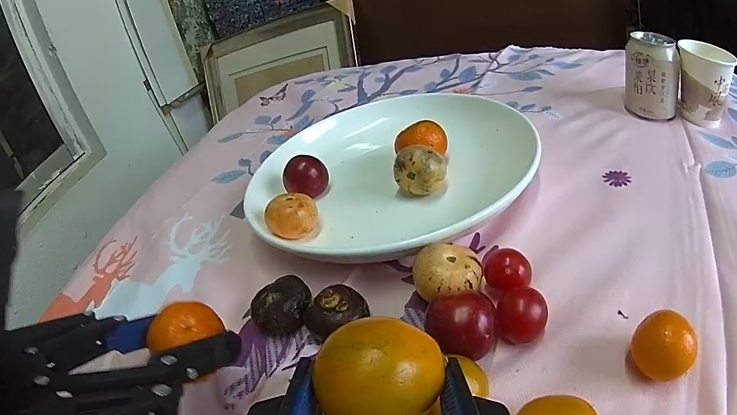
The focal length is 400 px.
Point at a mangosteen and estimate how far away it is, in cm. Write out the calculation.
Pixel: (279, 304)
Opposite edges: (256, 324), (309, 289)
Span in pixels = sqrt((309 - 256)**2 + (324 - 289)**2) = 64 px
Real span ~ 4.2 cm
Depth = focal length * real span / span in pixels = 400 * 4.2 / 64 = 26.2 cm
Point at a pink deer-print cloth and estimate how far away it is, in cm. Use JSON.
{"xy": [605, 193], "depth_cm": 27.6}
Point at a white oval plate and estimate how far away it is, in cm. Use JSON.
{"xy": [369, 222], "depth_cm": 30.7}
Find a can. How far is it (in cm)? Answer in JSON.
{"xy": [652, 56], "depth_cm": 29.0}
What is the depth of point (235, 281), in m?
0.31
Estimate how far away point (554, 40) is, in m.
0.92
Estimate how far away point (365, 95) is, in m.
0.54
